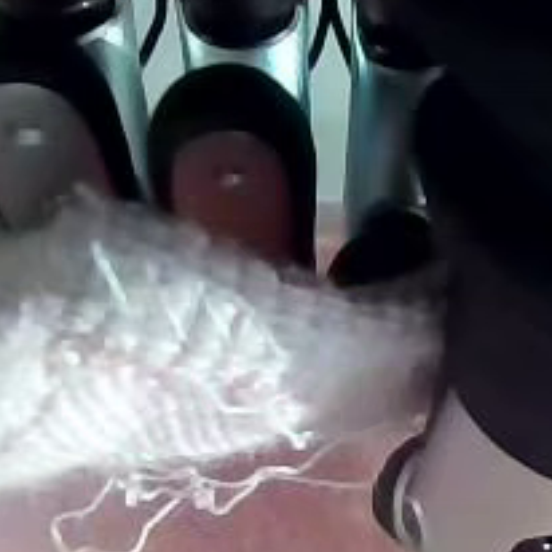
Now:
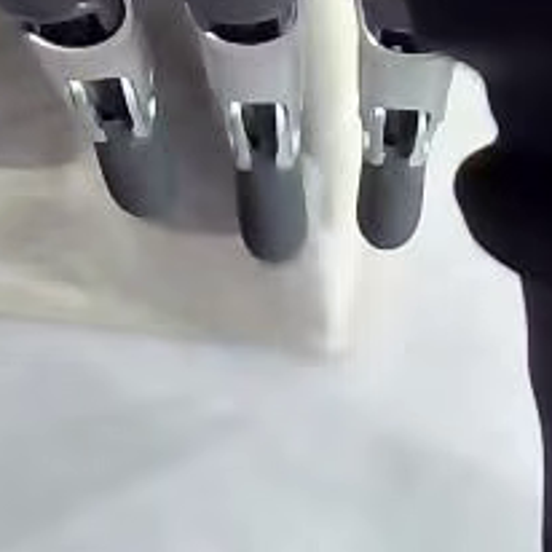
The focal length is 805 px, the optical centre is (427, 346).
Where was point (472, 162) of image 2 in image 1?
on the gripper
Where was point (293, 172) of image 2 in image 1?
moved
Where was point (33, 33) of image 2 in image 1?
on the gripper
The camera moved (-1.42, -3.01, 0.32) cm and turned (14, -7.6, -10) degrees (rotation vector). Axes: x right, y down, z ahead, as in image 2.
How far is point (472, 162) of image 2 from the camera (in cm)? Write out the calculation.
Match in image 1: it moves with the camera, so can't triangulate
Depth ≈ 6.3 cm
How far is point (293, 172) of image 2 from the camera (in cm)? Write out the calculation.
Match in image 1: it moved, so can't triangulate
Depth ≈ 12.7 cm
